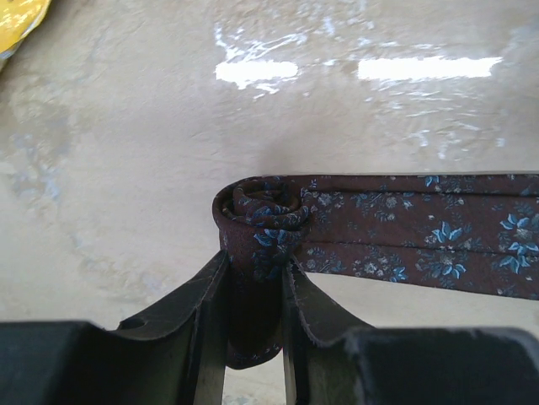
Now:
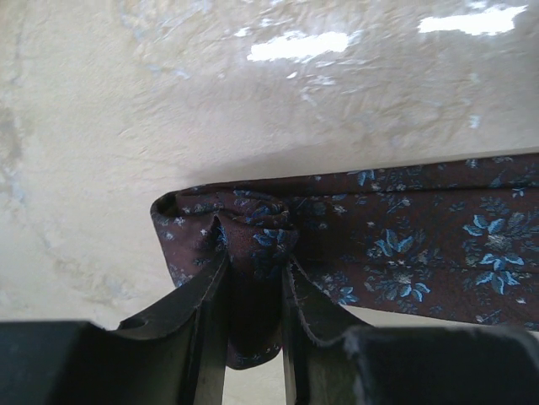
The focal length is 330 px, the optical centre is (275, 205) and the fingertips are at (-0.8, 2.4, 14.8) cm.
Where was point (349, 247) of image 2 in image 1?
[410, 235]
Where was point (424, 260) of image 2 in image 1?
[468, 246]
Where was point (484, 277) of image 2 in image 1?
[506, 260]
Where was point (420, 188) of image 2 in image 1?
[471, 192]
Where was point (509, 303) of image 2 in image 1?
[521, 280]
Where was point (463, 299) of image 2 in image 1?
[489, 277]
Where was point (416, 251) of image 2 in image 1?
[463, 239]
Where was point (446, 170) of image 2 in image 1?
[493, 180]
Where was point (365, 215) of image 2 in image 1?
[428, 210]
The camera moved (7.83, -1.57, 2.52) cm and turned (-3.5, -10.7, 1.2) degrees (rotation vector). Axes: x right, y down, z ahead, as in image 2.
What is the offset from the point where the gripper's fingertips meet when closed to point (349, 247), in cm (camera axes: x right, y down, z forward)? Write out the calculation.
Match in image 1: (410, 235)
Lens distortion: small
Without the rotation = (410, 235) rotated by (3.5, 10.7, -1.2) degrees = (489, 213)
Shift in x = 489 − 349 = 140 px
Pixels from centre = 489 − 275 = 214 px
Depth = (focal length × move right − pixels from centre × move ahead) / shift = (330 × 7.83 − 214 × 2.52) / 140 = (2583.9 − 539.28) / 140 = 2044.62 / 140 = 14.6 cm
Right of the camera = (x − centre x) × depth / focal length = (349 − 275) × 14.6 / 330 = 3.3 cm
Down from the camera = (y − centre y) × depth / focal length = (247 − 205) × 14.6 / 330 = 1.9 cm
From the fingertips = (right, down, depth) − fingertips = (3.3, 1.9, 14.6) − (-0.8, 2.4, 14.8) = (4.1, -0.5, -0.2) cm
Would closing now pinch that exact spot? maybe
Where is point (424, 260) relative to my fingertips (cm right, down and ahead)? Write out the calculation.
Match in image 1: (468, 246)
Lens distortion: small
Without the rotation = (468, 246) rotated by (3.5, 10.7, -1.2) degrees = (561, 225)
Shift in x = 561 − 424 = 137 px
Pixels from centre = 561 − 275 = 286 px
Depth = (focal length × move right − pixels from centre × move ahead) / shift = (330 × 7.83 − 286 × 2.52) / 137 = (2583.9 − 720.72) / 137 = 1863.18 / 137 = 13.6 cm
Right of the camera = (x − centre x) × depth / focal length = (424 − 275) × 13.6 / 330 = 6.1 cm
Down from the camera = (y − centre y) × depth / focal length = (260 − 205) × 13.6 / 330 = 2.3 cm
From the fingertips = (right, down, depth) − fingertips = (6.1, 2.3, 13.6) − (-0.8, 2.4, 14.8) = (6.9, -0.1, -1.2) cm
Would closing now pinch that exact spot? no
